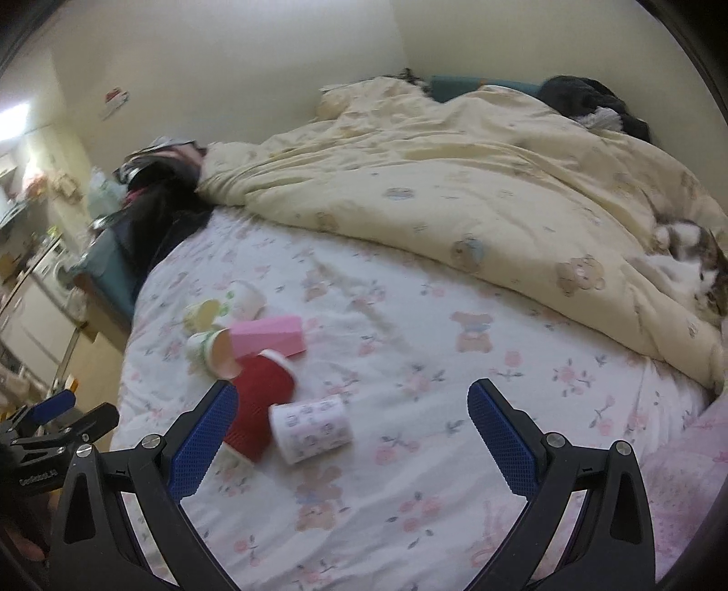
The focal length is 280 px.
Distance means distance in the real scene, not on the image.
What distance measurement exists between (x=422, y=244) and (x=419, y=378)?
197 millimetres

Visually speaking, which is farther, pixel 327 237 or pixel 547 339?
pixel 327 237

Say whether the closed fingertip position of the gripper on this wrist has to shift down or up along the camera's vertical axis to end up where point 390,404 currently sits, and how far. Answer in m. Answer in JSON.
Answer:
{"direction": "down", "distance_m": 0.078}

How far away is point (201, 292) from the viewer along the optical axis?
1.773 ft

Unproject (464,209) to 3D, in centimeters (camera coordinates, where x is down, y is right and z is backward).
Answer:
(-13.8, 16.5, -37.8)

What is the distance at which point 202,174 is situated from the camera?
993 mm

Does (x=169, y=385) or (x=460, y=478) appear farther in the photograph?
(x=169, y=385)

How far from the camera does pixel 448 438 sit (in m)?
0.249

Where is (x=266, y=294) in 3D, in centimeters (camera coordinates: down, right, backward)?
(-1.4, -15.8, -49.6)

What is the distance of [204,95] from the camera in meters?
1.069

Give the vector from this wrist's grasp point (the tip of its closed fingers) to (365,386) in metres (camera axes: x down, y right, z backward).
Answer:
(0.064, 0.014, -0.196)

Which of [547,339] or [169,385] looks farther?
[169,385]

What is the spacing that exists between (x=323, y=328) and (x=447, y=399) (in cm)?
20.4

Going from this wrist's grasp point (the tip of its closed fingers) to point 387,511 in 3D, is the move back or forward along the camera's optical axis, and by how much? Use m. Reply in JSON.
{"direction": "forward", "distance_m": 0.082}

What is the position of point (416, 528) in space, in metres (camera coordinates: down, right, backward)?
(0.210, 0.059, -0.192)

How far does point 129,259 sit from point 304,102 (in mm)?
1252

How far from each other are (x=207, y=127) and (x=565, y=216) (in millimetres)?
1668

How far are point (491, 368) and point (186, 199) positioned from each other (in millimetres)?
1235

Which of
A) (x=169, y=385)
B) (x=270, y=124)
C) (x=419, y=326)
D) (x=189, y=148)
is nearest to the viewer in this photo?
(x=419, y=326)

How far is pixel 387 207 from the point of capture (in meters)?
0.440

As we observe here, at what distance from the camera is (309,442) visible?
24.4cm

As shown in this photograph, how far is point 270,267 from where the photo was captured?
551 millimetres

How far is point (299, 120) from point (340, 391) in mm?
1526

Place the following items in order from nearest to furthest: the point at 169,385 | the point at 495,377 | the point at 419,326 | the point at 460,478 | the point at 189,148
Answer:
the point at 460,478
the point at 495,377
the point at 419,326
the point at 169,385
the point at 189,148

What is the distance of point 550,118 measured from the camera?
0.425 metres

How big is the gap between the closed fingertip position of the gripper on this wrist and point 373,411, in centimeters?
19.2

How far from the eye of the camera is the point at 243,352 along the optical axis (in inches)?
13.56
